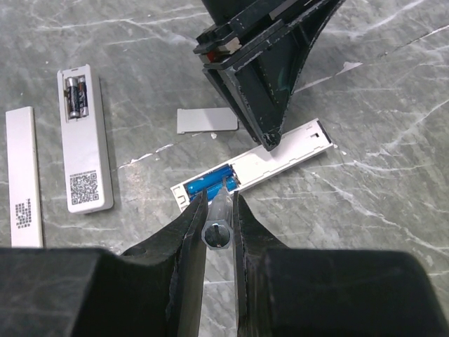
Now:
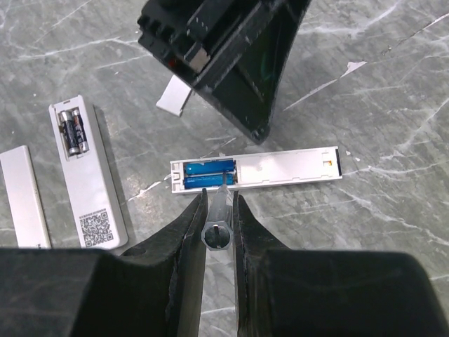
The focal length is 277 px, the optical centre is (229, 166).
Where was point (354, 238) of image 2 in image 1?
[332, 228]
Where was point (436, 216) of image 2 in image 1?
[416, 216]
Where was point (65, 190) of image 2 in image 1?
[61, 152]
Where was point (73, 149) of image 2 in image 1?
[74, 113]
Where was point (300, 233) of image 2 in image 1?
[280, 217]
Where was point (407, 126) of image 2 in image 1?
[396, 126]
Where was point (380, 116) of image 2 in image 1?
[370, 114]
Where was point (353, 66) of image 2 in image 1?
[349, 66]
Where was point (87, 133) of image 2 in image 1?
[89, 99]
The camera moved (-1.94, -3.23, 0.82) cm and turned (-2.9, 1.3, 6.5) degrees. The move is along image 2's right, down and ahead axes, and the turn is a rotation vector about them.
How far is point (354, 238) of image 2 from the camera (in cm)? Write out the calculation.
In image 1: (332, 228)
Lens distortion: small
Without the rotation = (332, 228) rotated by (2.9, -1.3, -6.5) degrees = (329, 202)
Disparity in y = 202 − 238 = -36 px
Pixels from centre = 202 − 166 = 36 px
Depth = (focal length × move down − pixels from centre × move ahead) / disparity = (277 × (-3.23) − 36 × 0.82) / (-36) = (-894.71 − 29.52) / (-36) = -924.23 / (-36) = 25.7 cm
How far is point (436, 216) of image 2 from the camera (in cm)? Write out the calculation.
In image 1: (416, 216)
Lens distortion: small
Without the rotation = (416, 216) rotated by (2.9, -1.3, -6.5) degrees = (409, 180)
Disparity in y = 180 − 216 = -36 px
Pixels from centre = 180 − 166 = 14 px
Depth = (focal length × move down − pixels from centre × move ahead) / disparity = (277 × (-3.23) − 14 × 0.82) / (-36) = (-894.71 − 11.48) / (-36) = -906.19 / (-36) = 25.2 cm
